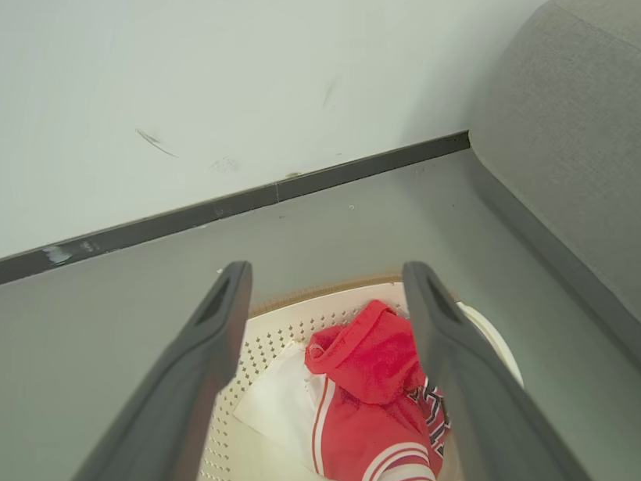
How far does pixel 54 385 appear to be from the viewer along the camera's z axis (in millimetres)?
509

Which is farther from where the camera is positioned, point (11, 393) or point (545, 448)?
point (11, 393)

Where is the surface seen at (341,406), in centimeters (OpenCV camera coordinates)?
(2.3, 17.6, 41.4)

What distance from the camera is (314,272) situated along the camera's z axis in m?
0.60

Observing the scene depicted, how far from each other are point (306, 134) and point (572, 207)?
0.39 meters

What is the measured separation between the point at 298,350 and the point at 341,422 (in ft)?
0.32

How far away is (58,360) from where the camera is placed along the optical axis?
531mm

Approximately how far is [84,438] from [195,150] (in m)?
0.39

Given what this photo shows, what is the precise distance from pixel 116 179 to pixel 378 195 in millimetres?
425

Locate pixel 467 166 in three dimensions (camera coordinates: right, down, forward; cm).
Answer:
(28.8, -14.4, 73.1)

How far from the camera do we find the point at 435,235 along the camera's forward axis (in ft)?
2.08

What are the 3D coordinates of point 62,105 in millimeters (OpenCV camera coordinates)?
(-307, -160, 447)

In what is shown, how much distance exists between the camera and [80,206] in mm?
563

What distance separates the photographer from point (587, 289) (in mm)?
496

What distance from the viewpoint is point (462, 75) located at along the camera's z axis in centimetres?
62.2

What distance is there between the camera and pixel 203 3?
41.3 cm

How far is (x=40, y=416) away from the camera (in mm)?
485

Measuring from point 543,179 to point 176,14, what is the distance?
1.594ft

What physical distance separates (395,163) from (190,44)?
1.371ft

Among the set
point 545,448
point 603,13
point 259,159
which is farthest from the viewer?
point 259,159

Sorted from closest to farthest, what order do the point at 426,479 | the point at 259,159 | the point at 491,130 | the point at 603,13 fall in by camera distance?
the point at 426,479
the point at 603,13
the point at 491,130
the point at 259,159

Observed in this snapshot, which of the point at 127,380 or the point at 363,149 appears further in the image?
the point at 363,149

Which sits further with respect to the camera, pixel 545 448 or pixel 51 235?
pixel 51 235
